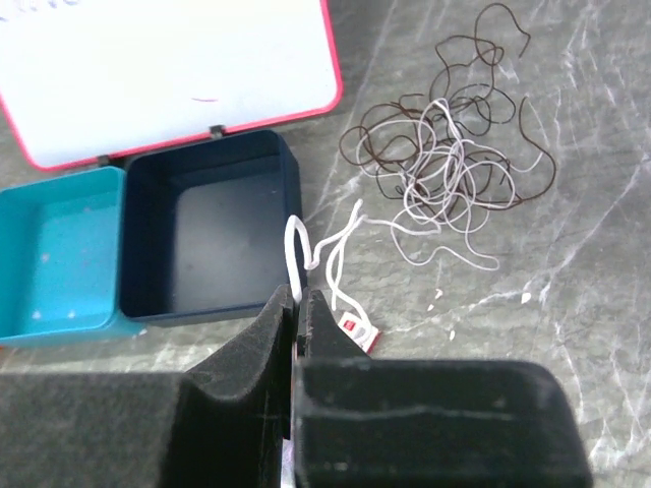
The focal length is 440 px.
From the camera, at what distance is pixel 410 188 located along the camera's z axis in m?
0.462

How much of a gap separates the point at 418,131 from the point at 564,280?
208 mm

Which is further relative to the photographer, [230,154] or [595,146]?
[230,154]

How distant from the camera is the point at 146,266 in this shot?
1.597 ft

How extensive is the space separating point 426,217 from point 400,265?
57 mm

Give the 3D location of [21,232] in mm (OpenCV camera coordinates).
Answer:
(-382, -15, 545)

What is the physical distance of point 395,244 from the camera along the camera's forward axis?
45.0 cm

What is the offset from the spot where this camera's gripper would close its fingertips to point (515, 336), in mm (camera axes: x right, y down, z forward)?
(179, 65, 251)

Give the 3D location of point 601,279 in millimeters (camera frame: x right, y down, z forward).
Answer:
(249, 32, 398)

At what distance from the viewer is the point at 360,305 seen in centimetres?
43.9

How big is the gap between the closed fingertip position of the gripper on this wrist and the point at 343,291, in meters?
0.301

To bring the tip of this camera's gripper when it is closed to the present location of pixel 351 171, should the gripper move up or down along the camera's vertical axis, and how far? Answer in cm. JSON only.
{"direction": "up", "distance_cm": 9.8}

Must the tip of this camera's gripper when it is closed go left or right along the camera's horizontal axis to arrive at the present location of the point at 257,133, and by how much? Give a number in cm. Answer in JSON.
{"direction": "left", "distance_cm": 6.3}

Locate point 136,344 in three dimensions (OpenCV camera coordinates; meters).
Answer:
(-0.209, 0.111, 0.483)

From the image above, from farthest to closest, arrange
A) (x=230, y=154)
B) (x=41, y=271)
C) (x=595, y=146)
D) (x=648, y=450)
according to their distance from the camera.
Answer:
(x=41, y=271), (x=230, y=154), (x=595, y=146), (x=648, y=450)

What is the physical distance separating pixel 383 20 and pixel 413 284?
326 mm

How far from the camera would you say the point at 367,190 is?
0.474m

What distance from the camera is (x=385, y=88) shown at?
19.88 inches

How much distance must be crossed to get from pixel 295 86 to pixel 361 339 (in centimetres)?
26.7

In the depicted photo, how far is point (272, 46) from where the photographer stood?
0.450m

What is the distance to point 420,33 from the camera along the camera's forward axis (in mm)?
516

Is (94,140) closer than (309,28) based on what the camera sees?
No

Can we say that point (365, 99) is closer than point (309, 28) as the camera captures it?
No

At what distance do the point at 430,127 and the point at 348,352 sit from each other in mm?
430

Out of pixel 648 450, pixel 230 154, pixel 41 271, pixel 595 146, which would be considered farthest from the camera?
pixel 41 271

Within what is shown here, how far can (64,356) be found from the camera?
19.66 inches

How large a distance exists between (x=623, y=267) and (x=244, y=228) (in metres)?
0.372
